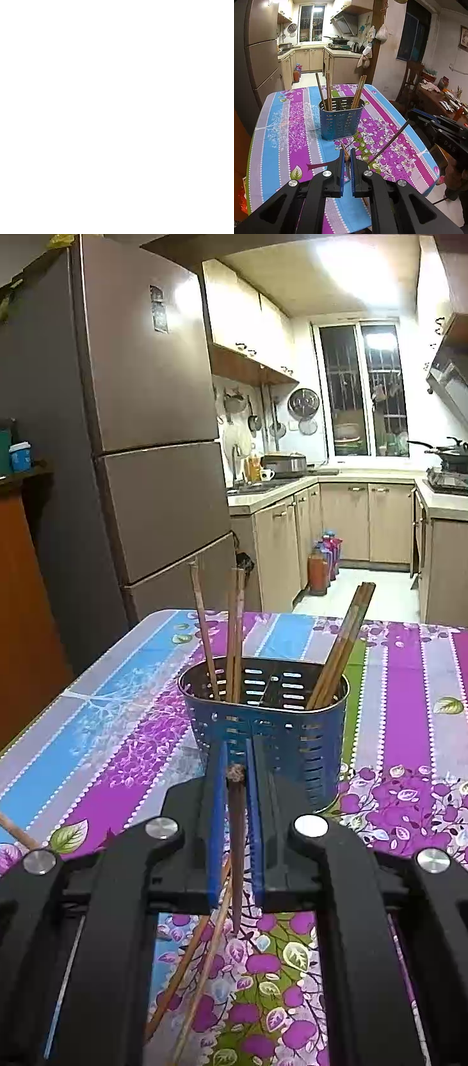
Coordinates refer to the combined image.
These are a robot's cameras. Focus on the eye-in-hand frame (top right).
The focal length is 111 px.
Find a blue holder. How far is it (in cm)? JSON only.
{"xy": [340, 122], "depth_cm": 36.3}
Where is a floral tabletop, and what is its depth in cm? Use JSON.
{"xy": [289, 126], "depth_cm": 44.0}
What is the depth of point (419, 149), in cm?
42.7
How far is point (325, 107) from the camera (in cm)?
34.6
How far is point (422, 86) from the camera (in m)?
1.042
